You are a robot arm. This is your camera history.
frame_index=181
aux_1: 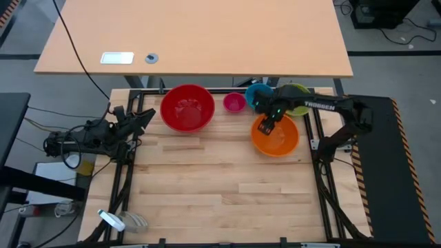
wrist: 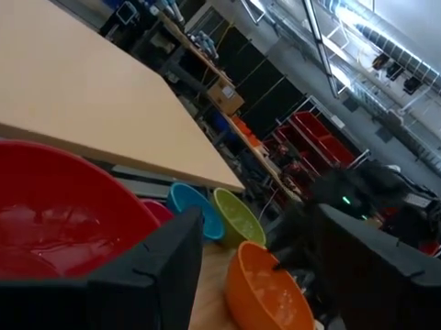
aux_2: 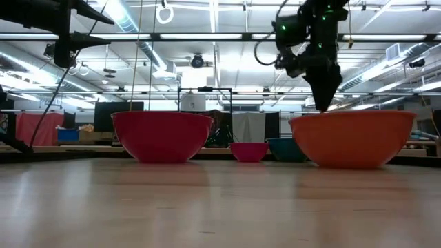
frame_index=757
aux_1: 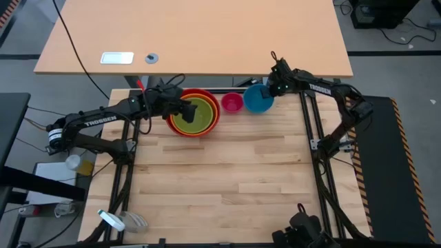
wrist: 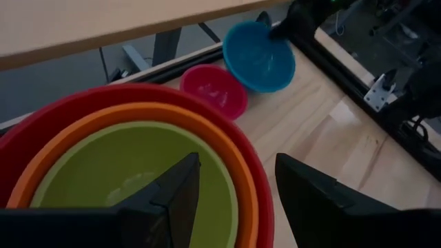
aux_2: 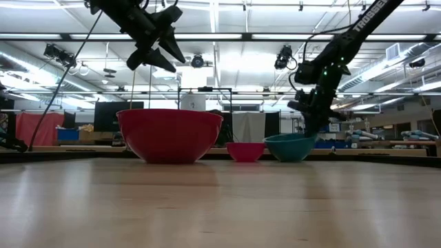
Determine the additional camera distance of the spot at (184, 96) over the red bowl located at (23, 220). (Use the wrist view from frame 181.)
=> about 3.46 m
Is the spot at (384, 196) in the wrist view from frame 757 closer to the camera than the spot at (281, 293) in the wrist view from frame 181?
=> yes
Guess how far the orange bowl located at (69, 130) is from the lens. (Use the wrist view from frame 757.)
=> about 0.22 m
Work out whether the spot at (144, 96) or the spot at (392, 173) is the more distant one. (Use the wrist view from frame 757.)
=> the spot at (392, 173)
